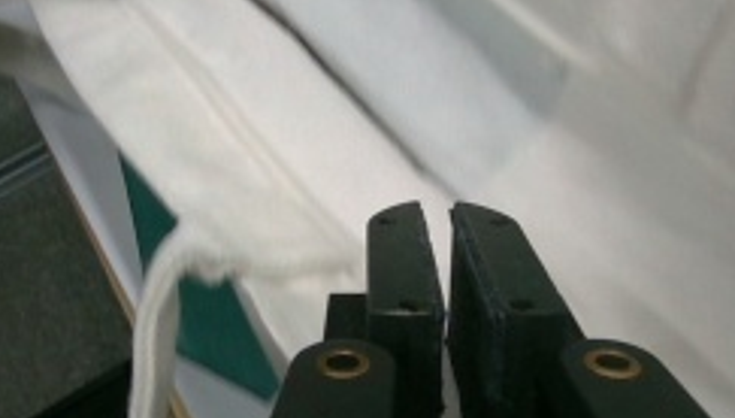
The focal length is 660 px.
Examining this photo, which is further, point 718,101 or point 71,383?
point 71,383

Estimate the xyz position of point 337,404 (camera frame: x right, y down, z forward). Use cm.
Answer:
(-0.3, 1.9, 6.4)

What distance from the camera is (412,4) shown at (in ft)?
0.813

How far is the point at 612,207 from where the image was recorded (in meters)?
0.212

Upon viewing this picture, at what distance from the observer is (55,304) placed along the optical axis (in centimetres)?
105.0

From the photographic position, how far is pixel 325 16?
0.826ft

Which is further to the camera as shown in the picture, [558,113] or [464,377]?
[558,113]

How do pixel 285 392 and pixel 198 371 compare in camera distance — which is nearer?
pixel 285 392

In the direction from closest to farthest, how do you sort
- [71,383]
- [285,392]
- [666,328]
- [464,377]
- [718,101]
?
[285,392] → [464,377] → [666,328] → [718,101] → [71,383]

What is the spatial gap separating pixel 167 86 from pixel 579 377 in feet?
0.616

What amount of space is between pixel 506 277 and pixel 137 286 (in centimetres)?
19.1

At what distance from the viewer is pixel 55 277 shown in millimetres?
1085

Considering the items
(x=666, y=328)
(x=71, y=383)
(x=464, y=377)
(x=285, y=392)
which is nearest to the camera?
(x=285, y=392)

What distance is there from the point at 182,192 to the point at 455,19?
0.117 metres

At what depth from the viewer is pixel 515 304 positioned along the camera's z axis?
0.078 m

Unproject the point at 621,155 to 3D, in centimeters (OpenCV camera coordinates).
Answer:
(8.4, -1.8, 21.7)

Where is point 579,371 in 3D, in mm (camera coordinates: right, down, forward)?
(22, 17, 68)

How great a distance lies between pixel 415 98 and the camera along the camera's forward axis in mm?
234

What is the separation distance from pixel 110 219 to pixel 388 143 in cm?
12.1

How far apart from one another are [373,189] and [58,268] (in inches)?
40.49

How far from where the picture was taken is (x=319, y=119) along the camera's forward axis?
22.3 centimetres

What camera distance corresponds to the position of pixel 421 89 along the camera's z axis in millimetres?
235
